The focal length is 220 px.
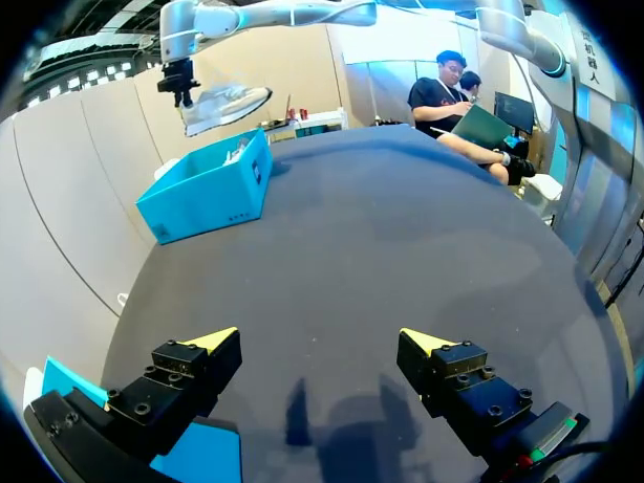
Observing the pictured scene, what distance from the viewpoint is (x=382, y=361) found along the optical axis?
21.4cm

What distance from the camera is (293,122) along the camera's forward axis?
164.2cm

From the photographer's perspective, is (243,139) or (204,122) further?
(243,139)

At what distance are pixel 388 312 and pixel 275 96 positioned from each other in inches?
97.37

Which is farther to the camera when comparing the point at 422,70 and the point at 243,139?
the point at 422,70

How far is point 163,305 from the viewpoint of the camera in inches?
12.69

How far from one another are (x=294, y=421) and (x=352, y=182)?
498 millimetres

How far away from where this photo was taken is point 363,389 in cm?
19.4

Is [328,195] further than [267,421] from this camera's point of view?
Yes

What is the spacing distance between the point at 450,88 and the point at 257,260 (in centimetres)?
162.8

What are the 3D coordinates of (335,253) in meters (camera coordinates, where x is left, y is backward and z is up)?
(-0.021, -0.357, -0.019)

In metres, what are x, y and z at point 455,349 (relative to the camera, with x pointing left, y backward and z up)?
(-0.053, -0.068, -0.042)

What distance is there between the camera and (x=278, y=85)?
1.91m

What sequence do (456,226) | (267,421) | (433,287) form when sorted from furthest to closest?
(456,226) > (433,287) > (267,421)

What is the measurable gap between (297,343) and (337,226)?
0.741 ft

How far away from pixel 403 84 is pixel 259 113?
1564 millimetres

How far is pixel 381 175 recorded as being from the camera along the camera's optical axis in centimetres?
54.3

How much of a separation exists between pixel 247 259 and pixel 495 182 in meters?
0.64

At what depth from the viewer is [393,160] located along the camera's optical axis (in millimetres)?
610

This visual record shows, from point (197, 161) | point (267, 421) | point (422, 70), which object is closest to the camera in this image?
point (267, 421)

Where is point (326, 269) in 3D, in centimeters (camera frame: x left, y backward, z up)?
(-0.7, -33.4, -4.3)

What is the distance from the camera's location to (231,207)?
17.60 inches

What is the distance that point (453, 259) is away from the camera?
303 millimetres
